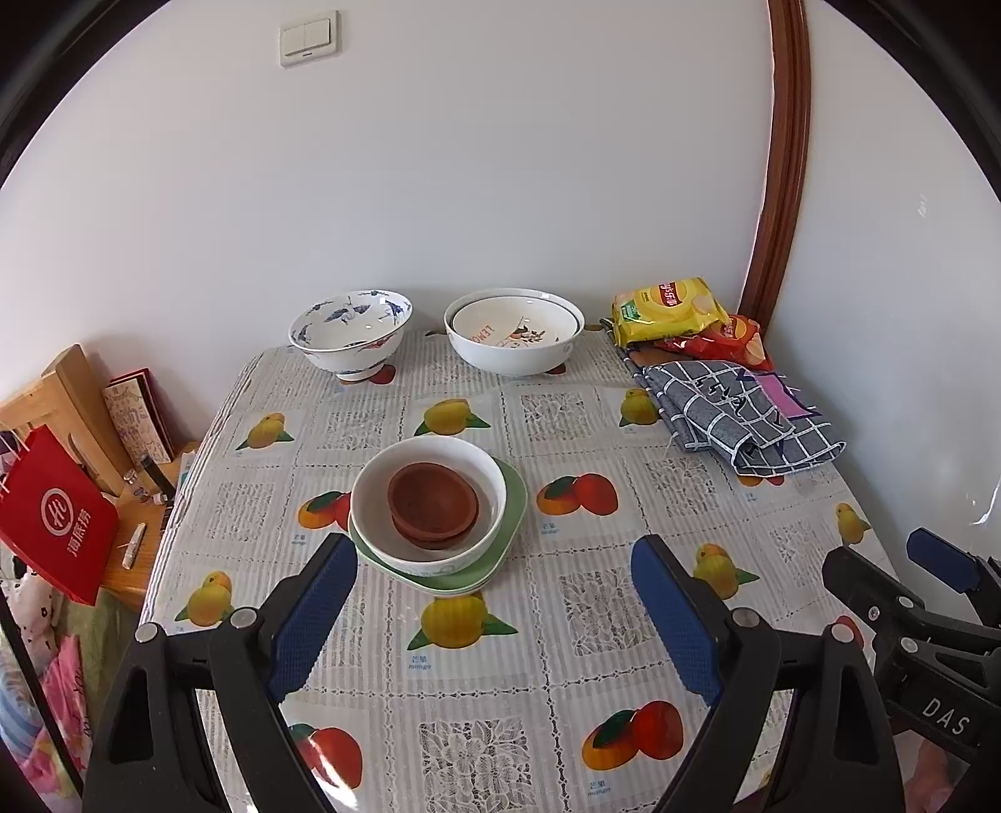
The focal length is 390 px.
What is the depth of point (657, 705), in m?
0.228
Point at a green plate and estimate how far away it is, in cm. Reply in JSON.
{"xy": [470, 577], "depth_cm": 27.7}
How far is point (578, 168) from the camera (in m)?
0.488
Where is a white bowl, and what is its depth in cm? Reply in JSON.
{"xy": [370, 503], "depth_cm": 29.7}
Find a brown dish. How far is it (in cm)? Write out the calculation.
Pixel: (432, 503)
Opposite edges: (393, 475), (465, 532)
Size in the image = sqrt((465 - 393)^2 + (532 - 475)^2) = 92 px
Physical size: about 7.3 cm
Distance = focal length * physical size / size in the image = 390 * 7.3 / 92 = 30.9 cm
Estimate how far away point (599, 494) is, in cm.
38.2
